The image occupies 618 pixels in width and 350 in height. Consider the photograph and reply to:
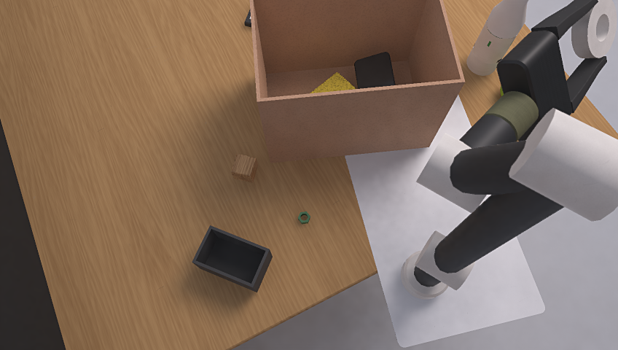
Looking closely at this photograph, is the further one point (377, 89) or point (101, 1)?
point (101, 1)

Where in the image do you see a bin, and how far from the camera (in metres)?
(233, 258), 0.783 metres

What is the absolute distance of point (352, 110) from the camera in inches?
27.51

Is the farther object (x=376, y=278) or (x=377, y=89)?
(x=376, y=278)

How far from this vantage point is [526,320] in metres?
1.399

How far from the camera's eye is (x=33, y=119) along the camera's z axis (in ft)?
2.921

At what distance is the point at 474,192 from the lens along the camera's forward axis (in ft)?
1.400

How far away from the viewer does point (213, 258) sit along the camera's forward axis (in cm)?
78.4

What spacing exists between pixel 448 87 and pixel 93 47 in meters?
0.727

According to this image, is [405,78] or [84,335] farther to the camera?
[405,78]

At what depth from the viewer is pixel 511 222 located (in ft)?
1.318

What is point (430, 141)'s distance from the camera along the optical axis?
0.835 meters

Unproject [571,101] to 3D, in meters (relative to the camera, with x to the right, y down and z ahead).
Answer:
(0.311, -0.087, 0.539)

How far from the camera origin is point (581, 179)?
0.305 meters

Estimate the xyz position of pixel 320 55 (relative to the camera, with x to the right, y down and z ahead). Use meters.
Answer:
(0.022, -0.232, 0.881)

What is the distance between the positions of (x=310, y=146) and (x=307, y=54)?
0.195 metres

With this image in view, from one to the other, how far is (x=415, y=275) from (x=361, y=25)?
1.450 ft

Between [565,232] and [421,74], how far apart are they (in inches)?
38.87
